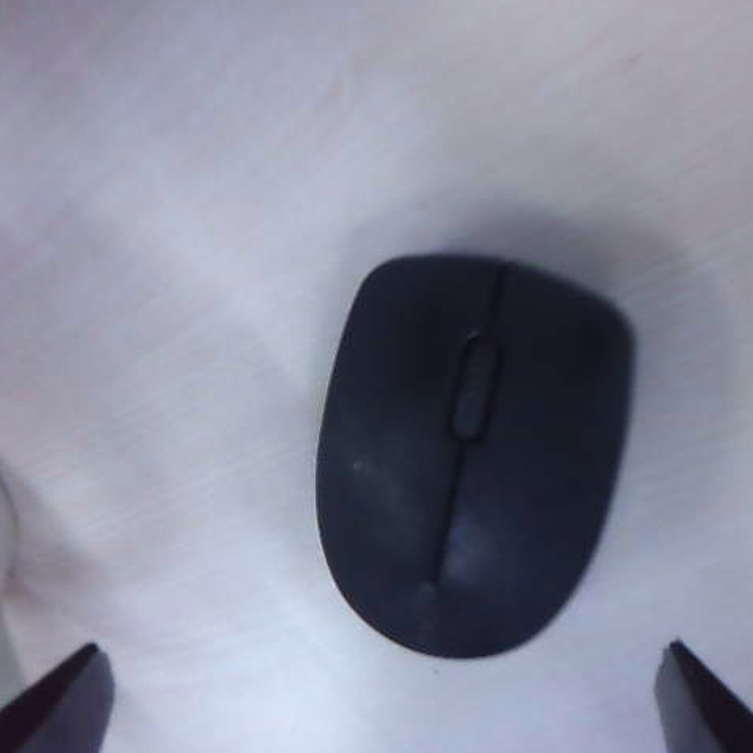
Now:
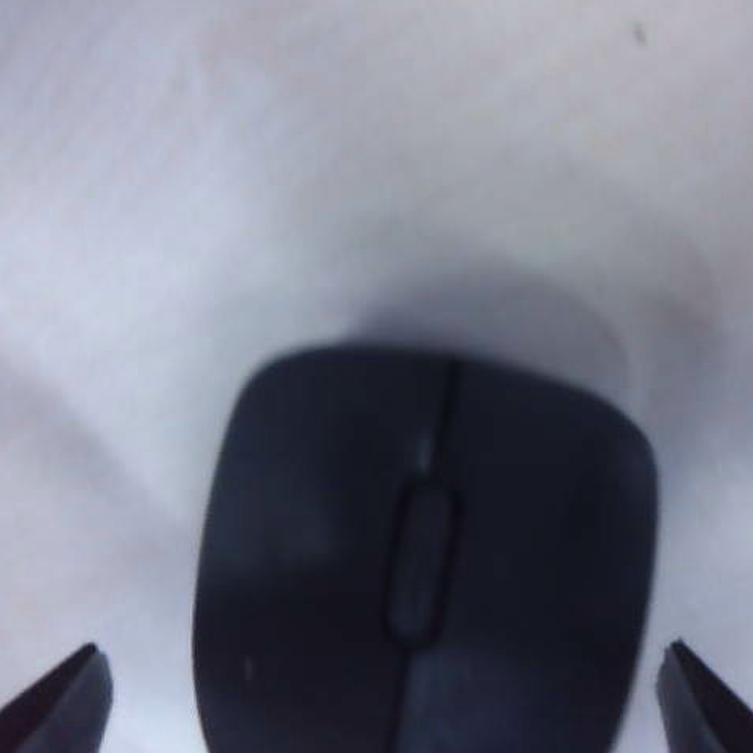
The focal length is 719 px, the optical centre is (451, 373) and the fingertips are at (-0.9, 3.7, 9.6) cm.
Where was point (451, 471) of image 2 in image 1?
[497, 334]
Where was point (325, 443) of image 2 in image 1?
[416, 315]
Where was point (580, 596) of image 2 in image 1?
[578, 428]
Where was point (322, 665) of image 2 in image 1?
[404, 466]
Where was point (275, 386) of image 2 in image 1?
[383, 279]
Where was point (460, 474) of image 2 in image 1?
[503, 336]
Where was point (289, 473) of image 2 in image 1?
[391, 335]
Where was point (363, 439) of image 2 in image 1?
[441, 313]
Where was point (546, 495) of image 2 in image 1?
[559, 355]
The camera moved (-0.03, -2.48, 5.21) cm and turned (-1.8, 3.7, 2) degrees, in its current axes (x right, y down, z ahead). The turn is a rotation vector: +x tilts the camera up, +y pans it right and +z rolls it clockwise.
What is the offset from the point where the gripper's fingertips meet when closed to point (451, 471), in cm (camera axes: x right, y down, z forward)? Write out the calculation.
Same point in image 1: (497, 334)
Lens distortion: small
With the camera's turn undone = (497, 334) rotated by (1.8, -3.7, -2) degrees = (449, 311)
Shift in y = 311 - 471 = -160 px
Pixels from centre = 311 - 373 = -62 px
Depth = (focal length * move down - pixels from centre * move ahead) / shift = (719 * (-2.48) - (-62) * 5.21) / (-160) = (-1783.12 - (-323.02)) / (-160) = -1460.1 / (-160) = 9.1 cm
Right of the camera = (x - centre x) * depth / focal length = (451 - 451) * 9.1 / 719 = 0.0 cm
Down from the camera = (y - centre y) * depth / focal length = (471 - 373) * 9.1 / 719 = 1.2 cm
Offset = (right, down, depth) - fingertips = (0.0, 1.2, 9.1) - (-0.9, 3.7, 9.6) = (0.9, -2.5, -0.5) cm
Between the fingers? no
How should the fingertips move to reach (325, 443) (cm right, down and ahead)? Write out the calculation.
Same point in image 1: (416, 315)
Lens distortion: small
With the camera's turn undone = (416, 315) rotated by (1.8, -3.7, -2) degrees = (367, 294)
Shift in y = 294 - 443 = -149 px
Pixels from centre = 294 - 373 = -79 px
Depth = (focal length * move down - pixels from centre * move ahead) / shift = (719 * (-2.48) - (-79) * 5.21) / (-149) = (-1783.12 - (-411.59)) / (-149) = -1371.53 / (-149) = 9.2 cm
Right of the camera = (x - centre x) * depth / focal length = (325 - 451) * 9.2 / 719 = -1.6 cm
Down from the camera = (y - centre y) * depth / focal length = (443 - 373) * 9.2 / 719 = 0.9 cm
Offset = (right, down, depth) - fingertips = (-1.6, 0.9, 9.2) - (-0.9, 3.7, 9.6) = (-0.7, -2.8, -0.4) cm
Between the fingers? no
